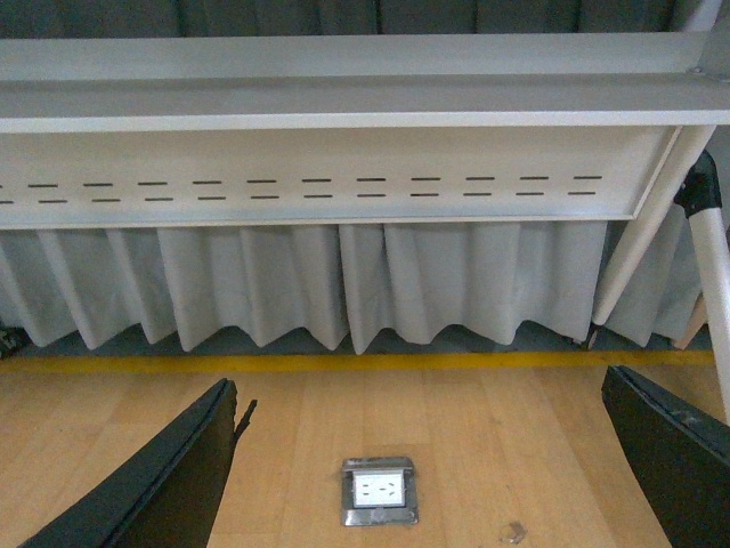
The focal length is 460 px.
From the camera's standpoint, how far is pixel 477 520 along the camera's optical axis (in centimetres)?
67.5

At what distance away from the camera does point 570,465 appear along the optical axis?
2.465 ft

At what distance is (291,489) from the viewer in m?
0.727

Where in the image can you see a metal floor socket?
(379, 491)

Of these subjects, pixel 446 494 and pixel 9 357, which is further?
pixel 9 357

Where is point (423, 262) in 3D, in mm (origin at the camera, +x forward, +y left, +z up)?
(899, -114, 34)

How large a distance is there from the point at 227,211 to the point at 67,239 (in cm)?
32.4

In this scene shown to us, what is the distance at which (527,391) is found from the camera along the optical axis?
0.894 meters

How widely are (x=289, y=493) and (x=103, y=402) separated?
1.460ft

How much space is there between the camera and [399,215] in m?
0.794

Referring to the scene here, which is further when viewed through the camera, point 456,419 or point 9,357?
point 9,357

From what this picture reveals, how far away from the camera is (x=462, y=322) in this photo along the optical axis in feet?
3.136

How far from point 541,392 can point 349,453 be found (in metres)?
0.396

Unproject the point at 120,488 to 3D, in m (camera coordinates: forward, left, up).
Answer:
(0.068, 0.037, -0.031)

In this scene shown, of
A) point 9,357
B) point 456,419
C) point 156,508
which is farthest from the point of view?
point 9,357

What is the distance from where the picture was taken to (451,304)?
0.948 metres

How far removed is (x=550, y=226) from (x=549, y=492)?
0.450 m

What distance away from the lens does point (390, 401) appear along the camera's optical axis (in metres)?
0.877
